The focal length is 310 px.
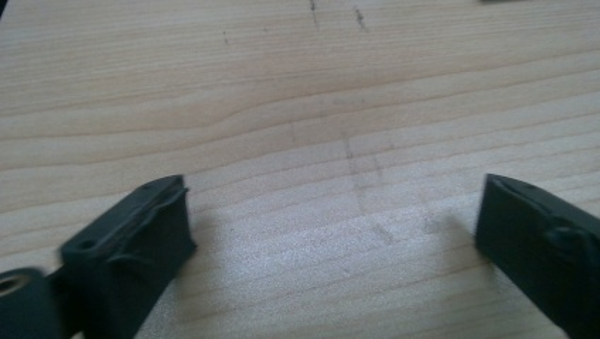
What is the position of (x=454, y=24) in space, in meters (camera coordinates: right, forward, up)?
(0.075, 0.147, 0.070)

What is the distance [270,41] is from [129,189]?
8.8 cm

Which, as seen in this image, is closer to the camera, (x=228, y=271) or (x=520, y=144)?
(x=228, y=271)

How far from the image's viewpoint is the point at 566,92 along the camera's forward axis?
5.03 inches

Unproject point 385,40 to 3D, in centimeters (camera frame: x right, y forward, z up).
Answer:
(4.0, 14.3, 6.0)

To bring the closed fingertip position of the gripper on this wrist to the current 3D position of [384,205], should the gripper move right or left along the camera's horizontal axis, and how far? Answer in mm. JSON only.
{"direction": "right", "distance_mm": 19}

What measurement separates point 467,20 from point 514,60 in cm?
3.0

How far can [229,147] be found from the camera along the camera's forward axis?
0.116 m

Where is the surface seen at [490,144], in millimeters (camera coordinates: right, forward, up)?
(72, 116, 10)

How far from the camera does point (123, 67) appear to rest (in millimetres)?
135

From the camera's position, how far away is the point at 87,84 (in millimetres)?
130

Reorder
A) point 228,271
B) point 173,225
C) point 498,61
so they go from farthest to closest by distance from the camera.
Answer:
point 498,61
point 228,271
point 173,225

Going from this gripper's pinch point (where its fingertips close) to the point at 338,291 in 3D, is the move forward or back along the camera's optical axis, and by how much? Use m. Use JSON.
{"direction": "back", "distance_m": 0.020}

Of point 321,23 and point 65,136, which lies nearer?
point 65,136

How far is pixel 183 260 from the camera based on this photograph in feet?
0.274

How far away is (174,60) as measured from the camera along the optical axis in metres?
0.137

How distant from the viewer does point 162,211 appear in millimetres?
71

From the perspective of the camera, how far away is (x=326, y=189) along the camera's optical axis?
0.108m

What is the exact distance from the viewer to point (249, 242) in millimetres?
100

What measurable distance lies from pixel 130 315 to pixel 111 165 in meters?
0.069

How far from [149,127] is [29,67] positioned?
68 mm

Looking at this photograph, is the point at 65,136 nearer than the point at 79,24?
Yes

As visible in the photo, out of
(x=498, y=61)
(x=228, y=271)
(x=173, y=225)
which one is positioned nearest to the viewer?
(x=173, y=225)

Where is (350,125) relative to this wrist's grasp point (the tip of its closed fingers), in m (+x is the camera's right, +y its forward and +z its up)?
(0.010, 0.007, 0.025)

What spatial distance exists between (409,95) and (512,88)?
4.5 centimetres

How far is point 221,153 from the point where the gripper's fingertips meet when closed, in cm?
4.1
